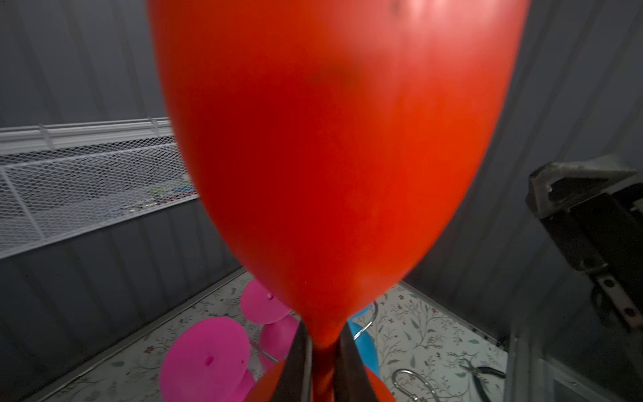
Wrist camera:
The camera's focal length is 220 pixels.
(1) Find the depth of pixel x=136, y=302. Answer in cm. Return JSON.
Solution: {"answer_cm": 55.7}
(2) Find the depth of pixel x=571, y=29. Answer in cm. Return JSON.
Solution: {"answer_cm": 40.9}
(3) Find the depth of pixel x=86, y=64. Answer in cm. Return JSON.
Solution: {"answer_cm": 35.7}
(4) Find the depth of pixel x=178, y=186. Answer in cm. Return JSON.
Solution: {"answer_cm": 43.7}
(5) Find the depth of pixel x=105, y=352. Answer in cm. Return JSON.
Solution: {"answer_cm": 52.1}
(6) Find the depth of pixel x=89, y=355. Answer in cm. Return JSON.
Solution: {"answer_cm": 52.0}
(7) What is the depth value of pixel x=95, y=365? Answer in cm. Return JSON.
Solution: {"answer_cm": 49.8}
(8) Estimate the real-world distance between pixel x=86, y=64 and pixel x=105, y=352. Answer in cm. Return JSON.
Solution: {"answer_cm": 57.1}
